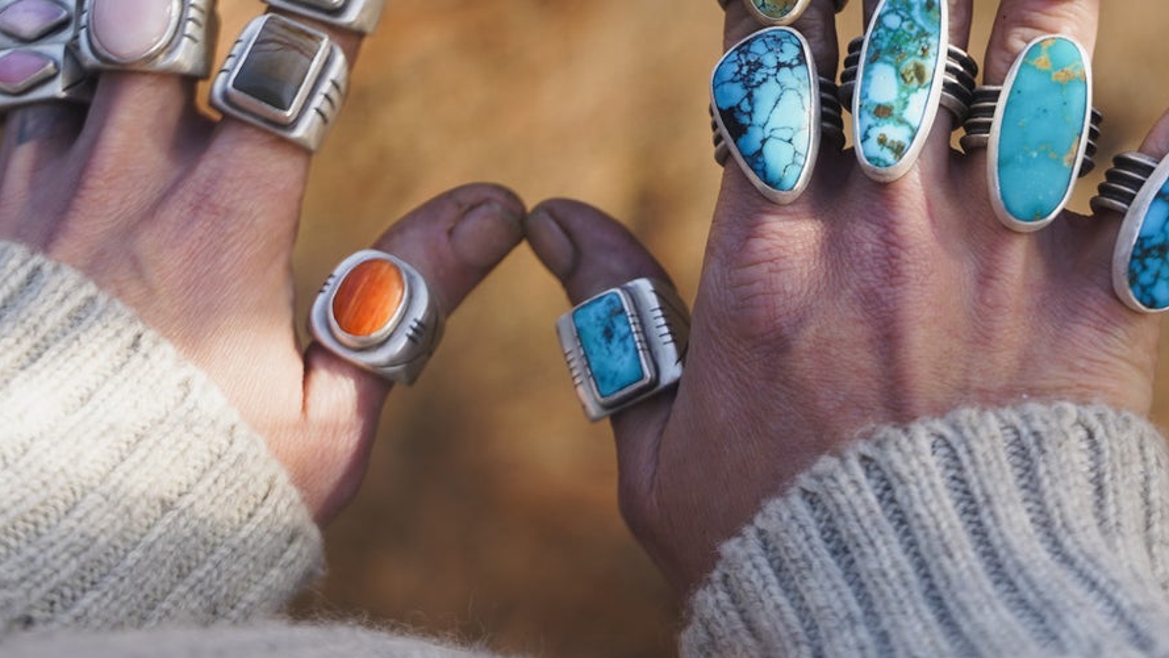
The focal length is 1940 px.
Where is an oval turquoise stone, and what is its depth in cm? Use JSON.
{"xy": [898, 70], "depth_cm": 36.7}
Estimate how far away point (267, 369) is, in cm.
39.6
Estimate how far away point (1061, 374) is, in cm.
36.2
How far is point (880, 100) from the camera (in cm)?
36.7
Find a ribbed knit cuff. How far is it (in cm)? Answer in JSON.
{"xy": [930, 578], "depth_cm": 31.3}
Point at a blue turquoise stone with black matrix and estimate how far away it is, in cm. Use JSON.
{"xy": [1040, 130], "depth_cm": 36.6}
